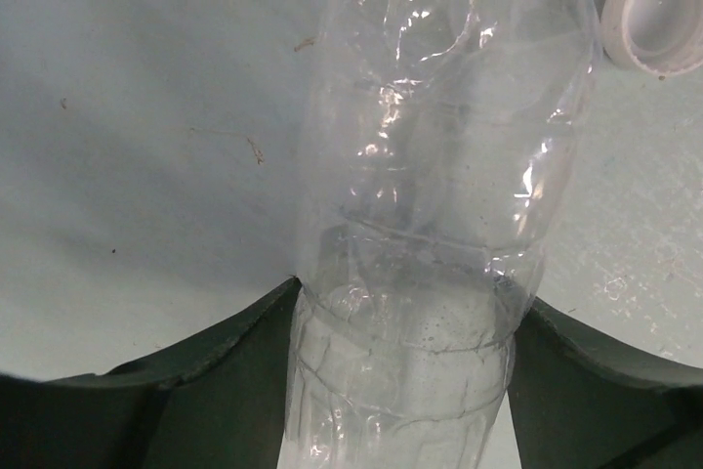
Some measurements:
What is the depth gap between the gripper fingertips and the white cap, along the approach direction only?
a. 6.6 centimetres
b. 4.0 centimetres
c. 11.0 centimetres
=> b
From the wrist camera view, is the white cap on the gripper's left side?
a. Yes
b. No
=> b
